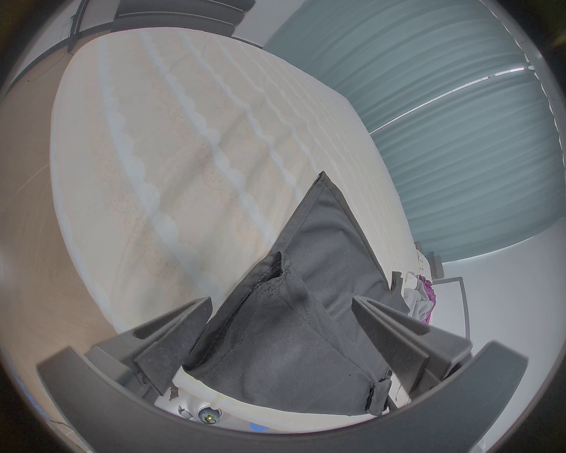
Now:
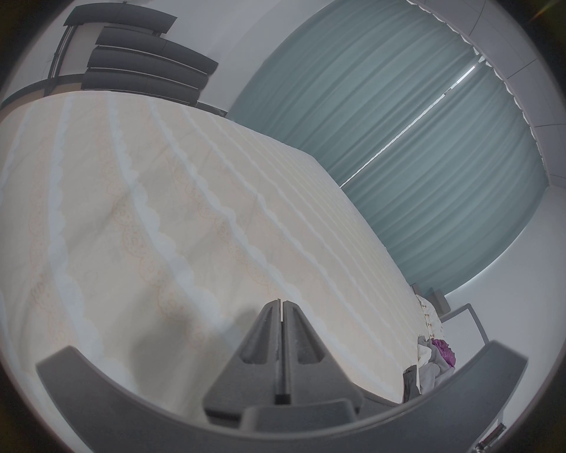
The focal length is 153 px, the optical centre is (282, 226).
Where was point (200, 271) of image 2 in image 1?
[299, 136]
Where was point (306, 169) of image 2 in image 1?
[342, 108]
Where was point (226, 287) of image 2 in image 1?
[308, 146]
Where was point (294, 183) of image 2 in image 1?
[333, 115]
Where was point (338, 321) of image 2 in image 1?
[353, 195]
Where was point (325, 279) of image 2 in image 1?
[348, 171]
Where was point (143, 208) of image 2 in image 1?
[272, 104]
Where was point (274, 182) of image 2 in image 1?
[322, 111]
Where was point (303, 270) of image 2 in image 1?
[337, 160]
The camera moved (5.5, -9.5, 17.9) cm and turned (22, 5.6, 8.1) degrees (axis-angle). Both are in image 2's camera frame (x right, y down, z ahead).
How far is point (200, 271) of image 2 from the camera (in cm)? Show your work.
Same point in image 1: (299, 136)
Lens distortion: too large to triangulate
Depth by eye ≈ 11.4 cm
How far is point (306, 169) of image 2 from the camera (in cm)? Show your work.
Same point in image 1: (342, 108)
Lens distortion: too large to triangulate
Depth by eye ≈ 66.1 cm
